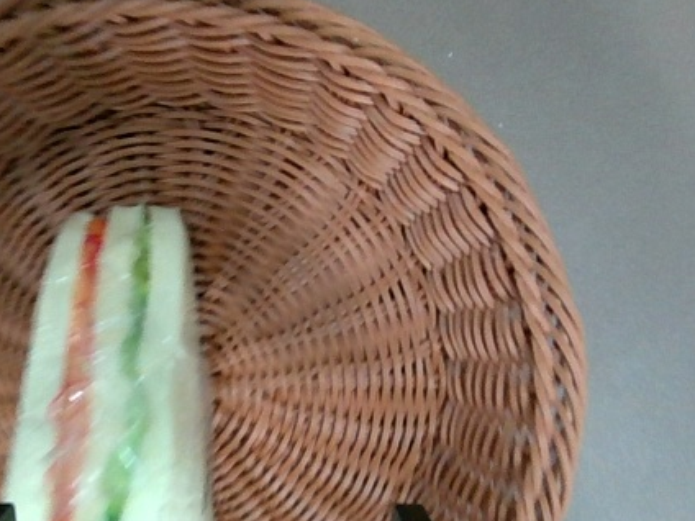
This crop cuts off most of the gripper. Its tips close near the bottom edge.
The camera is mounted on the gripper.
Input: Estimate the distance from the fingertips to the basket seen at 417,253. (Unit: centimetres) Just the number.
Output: 13.0
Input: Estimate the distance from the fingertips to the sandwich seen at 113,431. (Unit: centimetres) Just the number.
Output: 4.2
